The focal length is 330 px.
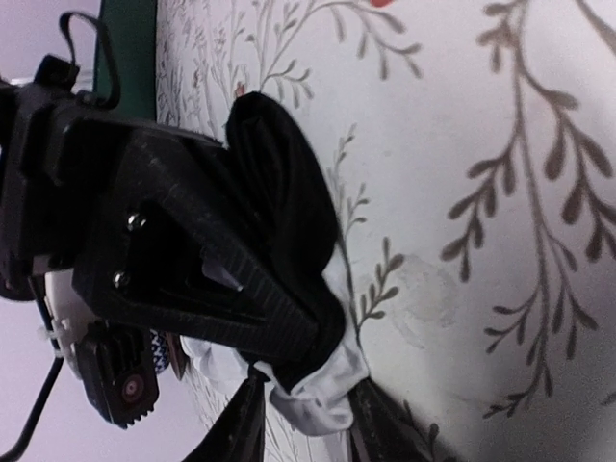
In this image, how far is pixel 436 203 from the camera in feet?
0.211

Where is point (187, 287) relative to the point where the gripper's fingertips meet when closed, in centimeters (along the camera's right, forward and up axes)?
(-4.3, 1.9, 3.0)

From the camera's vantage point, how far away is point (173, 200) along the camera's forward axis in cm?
8.4

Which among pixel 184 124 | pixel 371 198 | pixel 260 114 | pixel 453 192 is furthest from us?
pixel 184 124

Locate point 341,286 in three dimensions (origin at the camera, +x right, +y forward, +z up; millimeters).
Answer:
(11, 96, -18)

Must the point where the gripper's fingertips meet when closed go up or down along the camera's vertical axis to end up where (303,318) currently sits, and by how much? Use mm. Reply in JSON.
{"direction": "up", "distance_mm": 27}

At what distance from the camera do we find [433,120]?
6.1 centimetres

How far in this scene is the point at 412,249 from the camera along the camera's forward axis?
0.235 ft

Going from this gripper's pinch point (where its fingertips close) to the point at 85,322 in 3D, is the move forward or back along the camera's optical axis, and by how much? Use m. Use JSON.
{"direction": "forward", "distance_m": 0.035}

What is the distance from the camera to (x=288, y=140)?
100 mm

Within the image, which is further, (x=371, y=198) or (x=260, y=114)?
(x=260, y=114)

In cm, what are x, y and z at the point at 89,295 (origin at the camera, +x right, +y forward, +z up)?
(-7.4, 9.5, -2.4)

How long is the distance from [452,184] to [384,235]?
2.3 centimetres

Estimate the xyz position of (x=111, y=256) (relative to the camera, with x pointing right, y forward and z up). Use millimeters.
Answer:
(-61, 91, -9)

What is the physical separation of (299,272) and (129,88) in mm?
392

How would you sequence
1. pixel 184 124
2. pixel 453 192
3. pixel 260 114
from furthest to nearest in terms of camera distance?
pixel 184 124 → pixel 260 114 → pixel 453 192

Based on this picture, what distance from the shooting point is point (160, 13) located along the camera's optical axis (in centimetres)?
33.9

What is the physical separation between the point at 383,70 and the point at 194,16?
201mm

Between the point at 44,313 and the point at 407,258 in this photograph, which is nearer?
the point at 407,258

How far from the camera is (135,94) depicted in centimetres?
35.6

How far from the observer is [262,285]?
8.6cm

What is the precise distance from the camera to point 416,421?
0.074 m

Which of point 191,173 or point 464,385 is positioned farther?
point 191,173

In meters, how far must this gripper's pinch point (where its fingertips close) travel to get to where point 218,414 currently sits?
0.291

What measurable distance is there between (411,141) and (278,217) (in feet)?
0.141

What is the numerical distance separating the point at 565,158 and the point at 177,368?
0.476m

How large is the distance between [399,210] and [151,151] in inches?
2.63
